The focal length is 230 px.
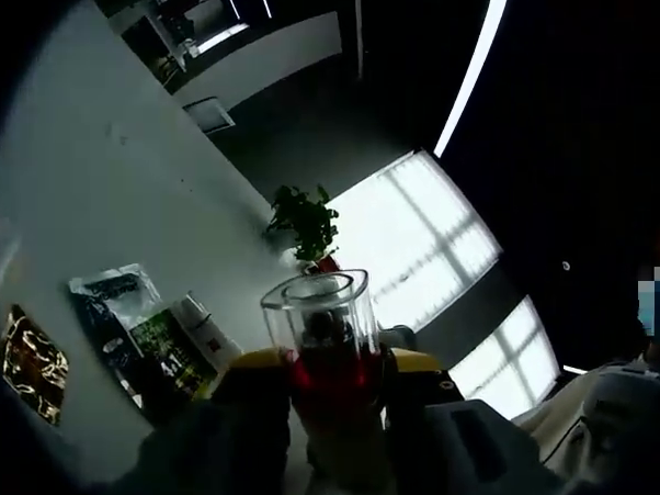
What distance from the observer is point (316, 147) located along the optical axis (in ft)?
8.918

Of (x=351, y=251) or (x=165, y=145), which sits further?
(x=351, y=251)

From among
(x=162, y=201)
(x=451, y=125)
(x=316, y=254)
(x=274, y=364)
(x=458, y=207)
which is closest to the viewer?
(x=274, y=364)

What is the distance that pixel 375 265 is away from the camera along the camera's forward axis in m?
2.514

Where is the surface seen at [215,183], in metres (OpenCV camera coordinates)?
(-0.395, -0.216, 0.705)

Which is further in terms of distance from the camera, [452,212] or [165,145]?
[452,212]

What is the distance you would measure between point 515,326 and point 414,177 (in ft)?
7.644

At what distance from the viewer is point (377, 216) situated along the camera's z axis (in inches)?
102.56

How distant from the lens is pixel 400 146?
2674 mm

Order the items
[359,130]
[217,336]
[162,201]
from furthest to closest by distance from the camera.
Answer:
[359,130]
[162,201]
[217,336]

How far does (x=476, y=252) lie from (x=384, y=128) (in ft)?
6.476

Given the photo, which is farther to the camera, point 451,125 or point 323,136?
point 323,136

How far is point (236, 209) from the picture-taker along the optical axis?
2.548 ft

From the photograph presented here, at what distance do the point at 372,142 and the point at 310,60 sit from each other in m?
1.435

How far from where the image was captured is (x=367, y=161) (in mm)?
2662

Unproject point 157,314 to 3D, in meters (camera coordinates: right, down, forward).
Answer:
(-0.191, 0.073, 0.195)

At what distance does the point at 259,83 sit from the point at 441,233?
289.9cm

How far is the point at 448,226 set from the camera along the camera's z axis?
8.181 ft

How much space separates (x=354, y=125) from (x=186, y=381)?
3132 millimetres

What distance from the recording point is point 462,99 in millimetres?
1446

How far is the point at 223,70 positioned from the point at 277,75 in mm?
756

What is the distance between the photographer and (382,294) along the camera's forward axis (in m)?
2.451

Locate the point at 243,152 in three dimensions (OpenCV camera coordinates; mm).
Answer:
(-1170, -1276, 2782)
